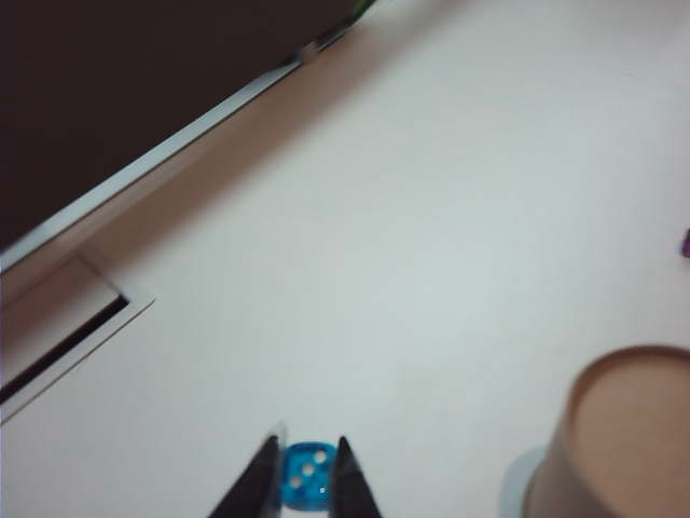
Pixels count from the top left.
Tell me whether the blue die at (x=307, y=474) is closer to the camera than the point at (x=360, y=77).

yes

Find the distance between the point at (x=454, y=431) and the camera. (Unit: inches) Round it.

9 inches

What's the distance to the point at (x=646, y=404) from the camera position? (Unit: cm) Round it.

12 centimeters

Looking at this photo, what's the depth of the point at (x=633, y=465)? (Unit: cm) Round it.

12 centimeters

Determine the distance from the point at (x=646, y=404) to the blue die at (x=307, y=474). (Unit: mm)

86 millimeters

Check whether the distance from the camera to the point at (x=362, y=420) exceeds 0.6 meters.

no

